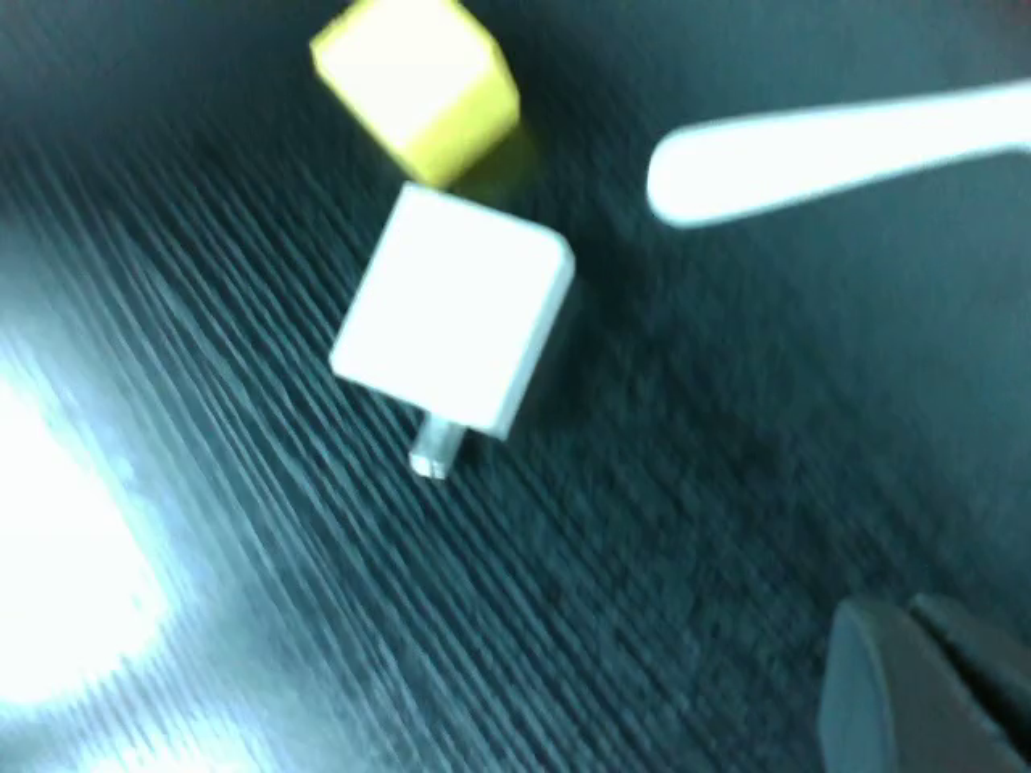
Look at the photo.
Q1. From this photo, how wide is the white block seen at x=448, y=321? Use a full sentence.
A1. The white block seen at x=448, y=321 is roughly 49 mm across.

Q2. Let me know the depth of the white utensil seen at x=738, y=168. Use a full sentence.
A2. Relative to the camera, the white utensil seen at x=738, y=168 sits at a depth of 259 mm.

